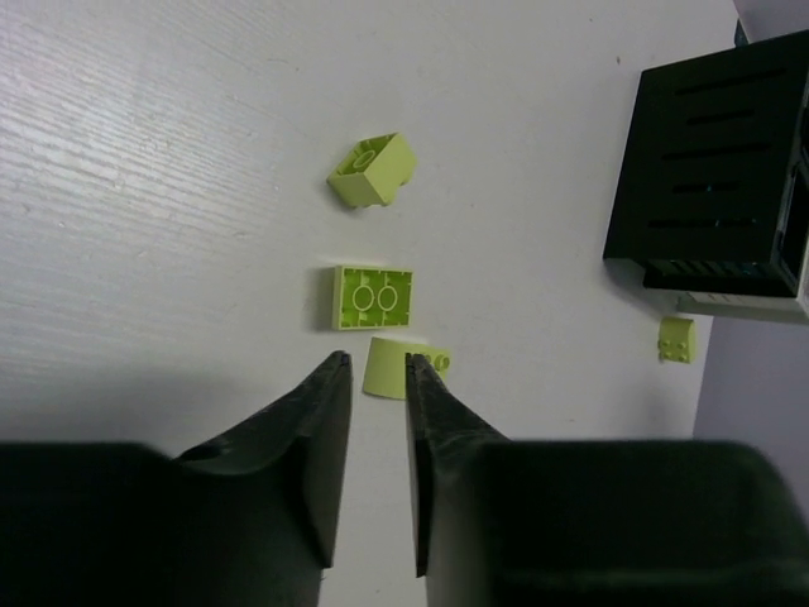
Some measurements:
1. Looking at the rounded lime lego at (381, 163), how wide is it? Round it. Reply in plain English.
It's about 4 cm across.
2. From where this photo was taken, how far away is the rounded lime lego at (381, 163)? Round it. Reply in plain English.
Around 24 cm.
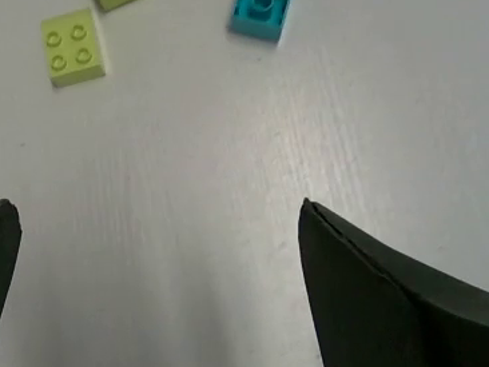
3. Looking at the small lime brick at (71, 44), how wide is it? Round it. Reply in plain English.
It's about 3 cm across.
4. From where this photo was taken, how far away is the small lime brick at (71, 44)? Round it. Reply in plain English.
Around 32 cm.
